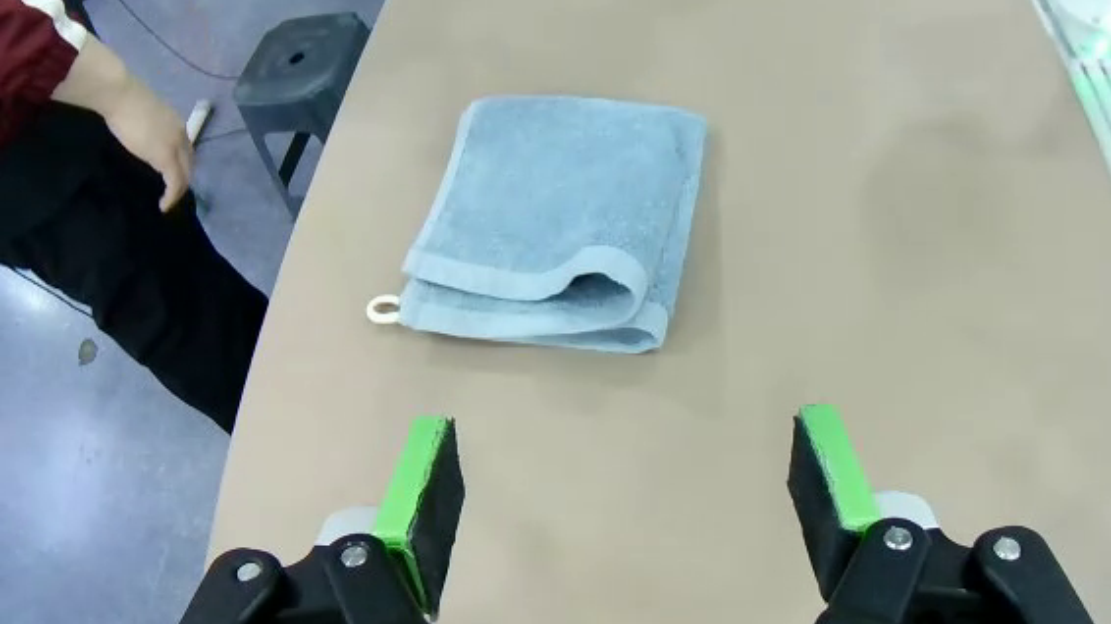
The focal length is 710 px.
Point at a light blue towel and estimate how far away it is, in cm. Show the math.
Location: (552, 242)
Edges: (435, 206), (688, 236)
Size in the image = √((688 − 435)² + (236 − 206)²) = 255 px
Physical size ≈ 16.9 cm
Depth = focal length × physical size / size in the image = 710 × 16.9 / 255 = 47.1 cm
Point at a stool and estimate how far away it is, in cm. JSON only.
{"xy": [289, 89], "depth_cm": 128.1}
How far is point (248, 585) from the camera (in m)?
0.084
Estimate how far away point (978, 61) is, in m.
0.507
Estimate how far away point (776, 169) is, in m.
0.467
